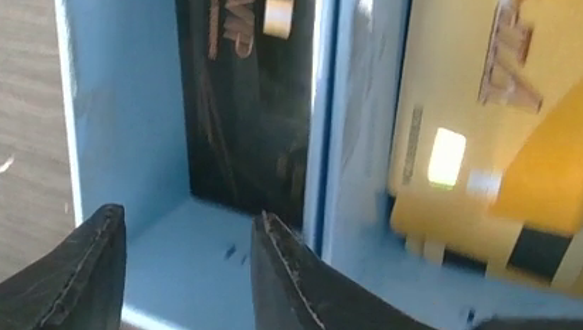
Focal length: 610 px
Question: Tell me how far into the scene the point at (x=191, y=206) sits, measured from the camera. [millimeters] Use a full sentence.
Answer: The distance from the camera to the point at (x=191, y=206) is 219 millimeters.

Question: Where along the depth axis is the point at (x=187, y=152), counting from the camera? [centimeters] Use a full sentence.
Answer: Relative to the camera, the point at (x=187, y=152) sits at a depth of 21.4 centimeters.

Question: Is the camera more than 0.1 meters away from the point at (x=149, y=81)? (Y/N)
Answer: Y

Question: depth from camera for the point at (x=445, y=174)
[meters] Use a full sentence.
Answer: From the viewpoint of this photo, the point at (x=445, y=174) is 0.188 meters away.

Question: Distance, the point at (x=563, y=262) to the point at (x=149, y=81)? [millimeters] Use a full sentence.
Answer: The direct distance between the point at (x=563, y=262) and the point at (x=149, y=81) works out to 132 millimeters.

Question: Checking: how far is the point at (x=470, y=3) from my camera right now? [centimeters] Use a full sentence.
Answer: The distance from the camera to the point at (x=470, y=3) is 16.6 centimeters.

